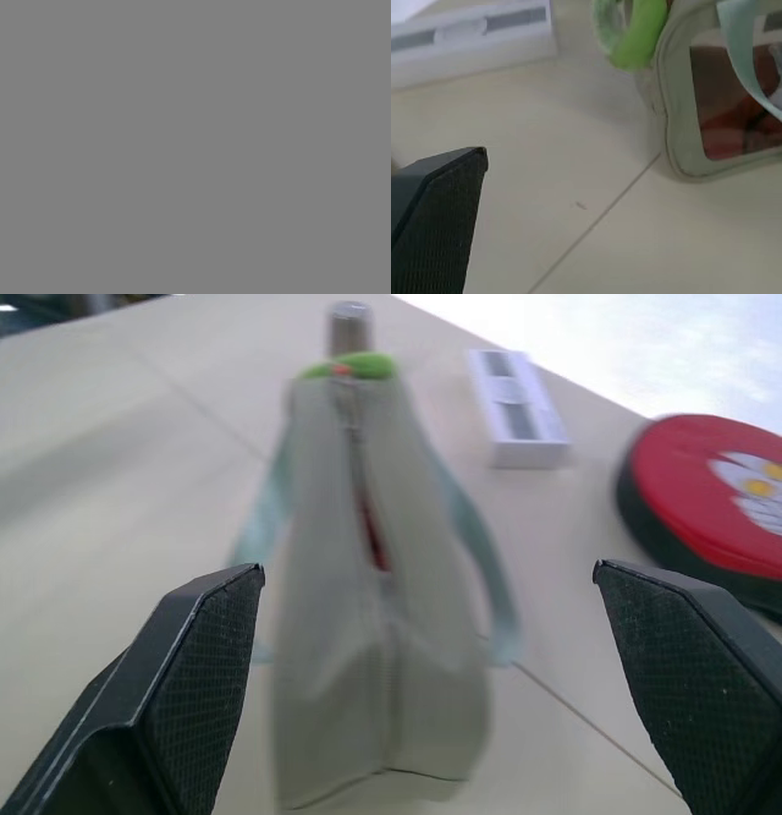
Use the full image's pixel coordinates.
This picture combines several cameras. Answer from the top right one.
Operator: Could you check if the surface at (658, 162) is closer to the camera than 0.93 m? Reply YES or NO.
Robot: YES.
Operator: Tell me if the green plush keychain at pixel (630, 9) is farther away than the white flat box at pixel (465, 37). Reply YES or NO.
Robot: NO.
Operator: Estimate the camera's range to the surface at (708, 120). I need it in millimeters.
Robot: 332 mm.
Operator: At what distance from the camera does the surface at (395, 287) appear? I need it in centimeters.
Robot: 6.6 cm.
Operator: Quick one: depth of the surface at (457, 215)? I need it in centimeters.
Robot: 8.8 cm.
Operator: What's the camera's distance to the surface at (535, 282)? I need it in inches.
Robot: 13.4 in.
